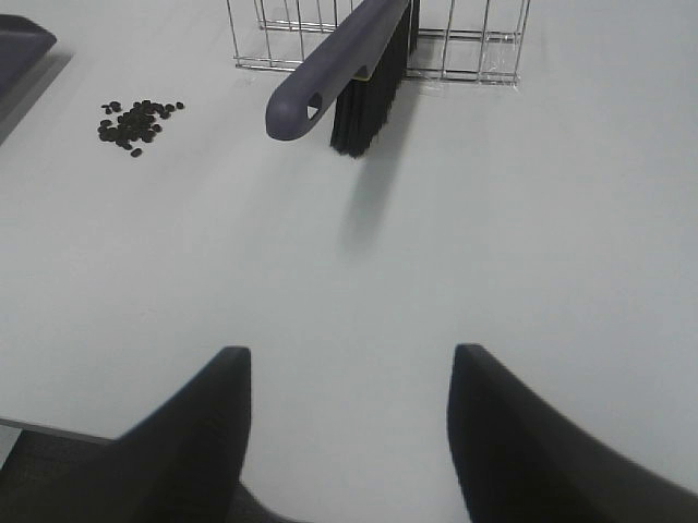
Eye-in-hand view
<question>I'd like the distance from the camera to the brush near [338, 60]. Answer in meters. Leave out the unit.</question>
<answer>0.359</answer>
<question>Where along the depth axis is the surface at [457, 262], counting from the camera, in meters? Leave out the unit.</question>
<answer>0.423</answer>
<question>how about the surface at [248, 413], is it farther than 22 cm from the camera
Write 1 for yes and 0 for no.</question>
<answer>0</answer>
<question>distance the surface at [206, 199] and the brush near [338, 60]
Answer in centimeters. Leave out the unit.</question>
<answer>18.4</answer>
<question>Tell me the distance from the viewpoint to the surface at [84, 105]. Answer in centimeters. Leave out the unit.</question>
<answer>56.2</answer>
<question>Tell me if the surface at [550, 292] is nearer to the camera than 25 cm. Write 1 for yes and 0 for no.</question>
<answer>0</answer>
